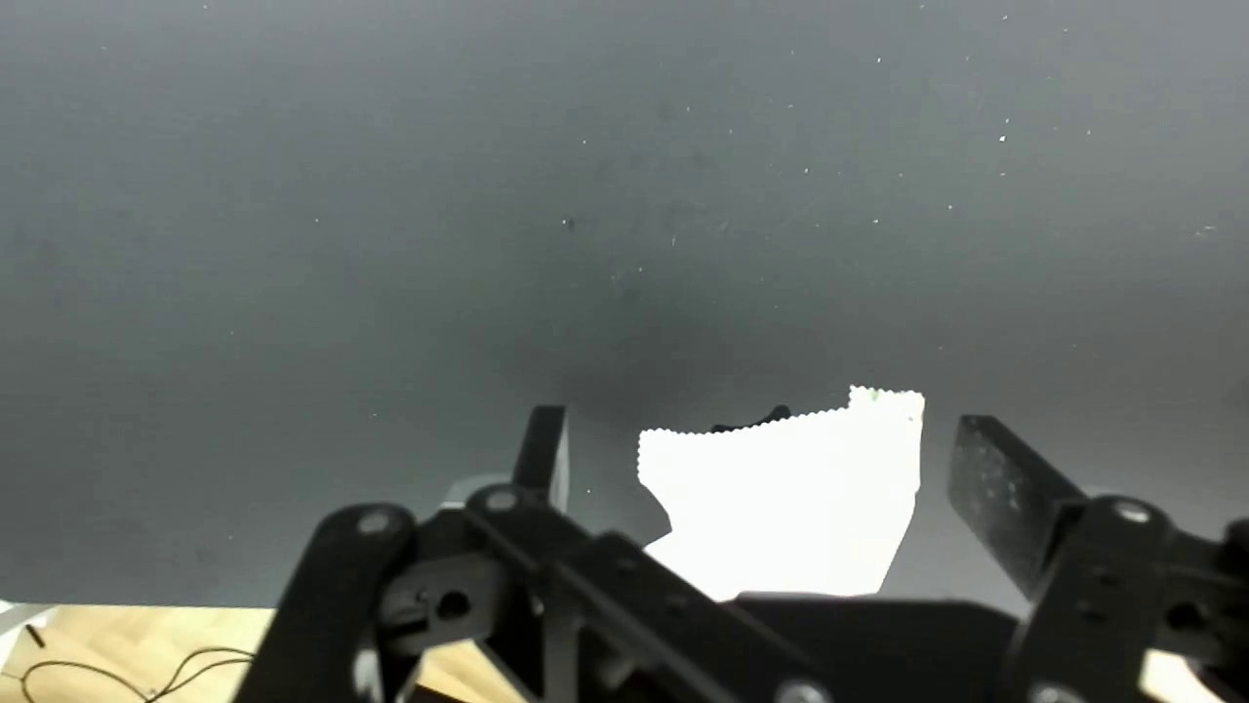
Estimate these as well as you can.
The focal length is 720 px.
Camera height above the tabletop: 17.4 inches
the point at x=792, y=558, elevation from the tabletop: 9.2 inches
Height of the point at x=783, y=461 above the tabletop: 9.1 inches
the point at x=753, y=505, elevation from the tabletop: 9.2 inches
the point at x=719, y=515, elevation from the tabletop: 9.2 inches
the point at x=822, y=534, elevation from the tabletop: 9.2 inches
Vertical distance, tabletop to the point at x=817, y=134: 0.0 inches
